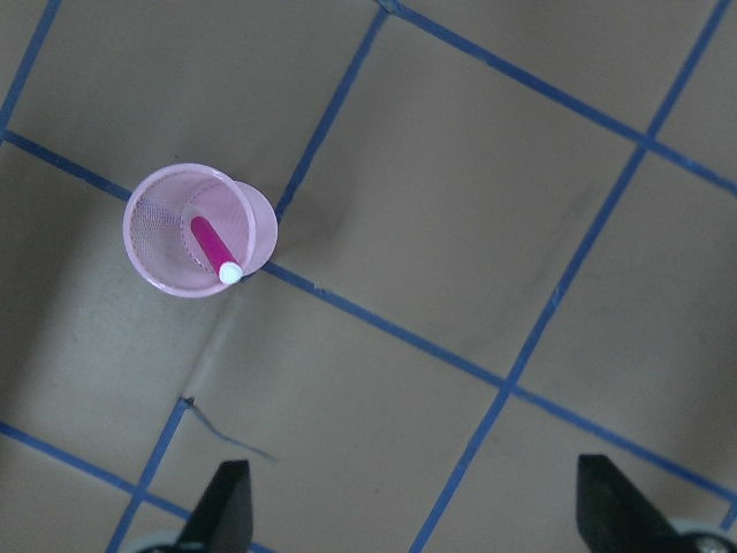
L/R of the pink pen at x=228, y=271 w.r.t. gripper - left
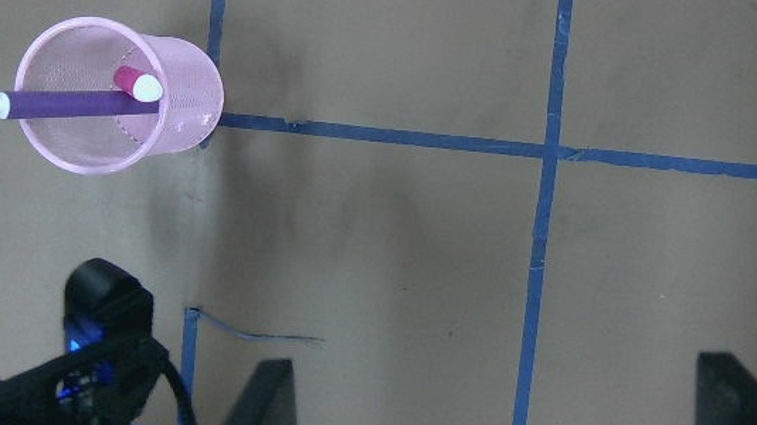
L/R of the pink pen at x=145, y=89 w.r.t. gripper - left
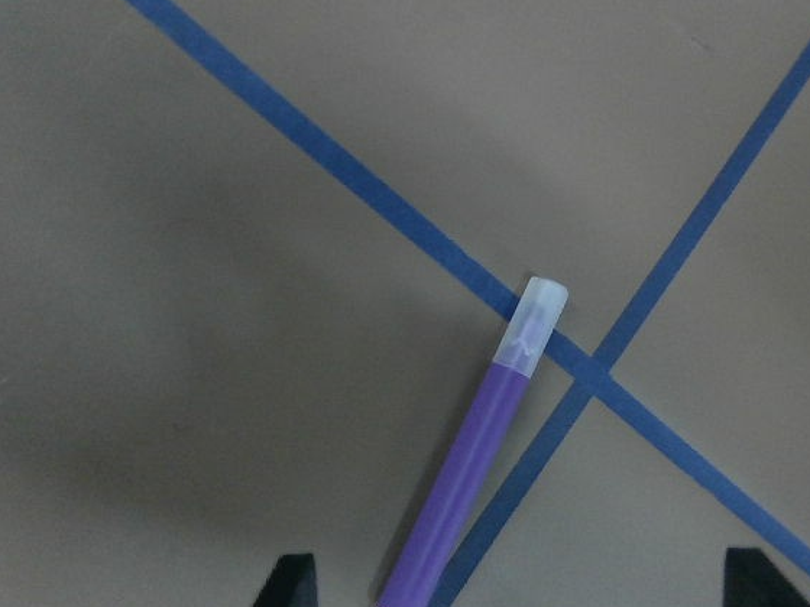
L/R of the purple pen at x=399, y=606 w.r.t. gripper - left
